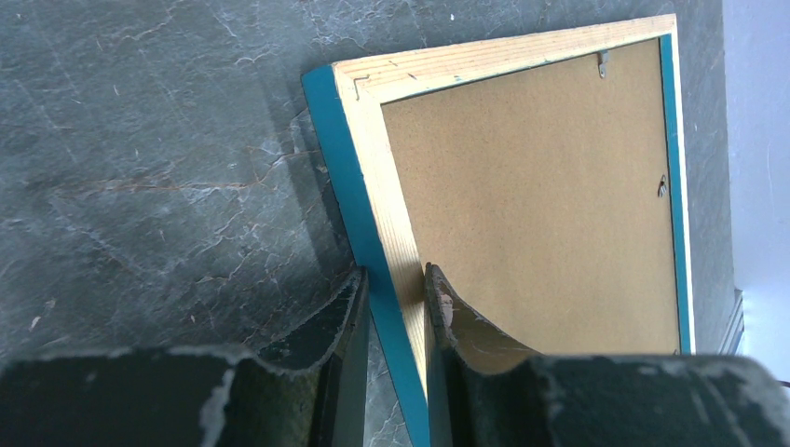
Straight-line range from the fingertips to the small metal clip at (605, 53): 21.3cm.
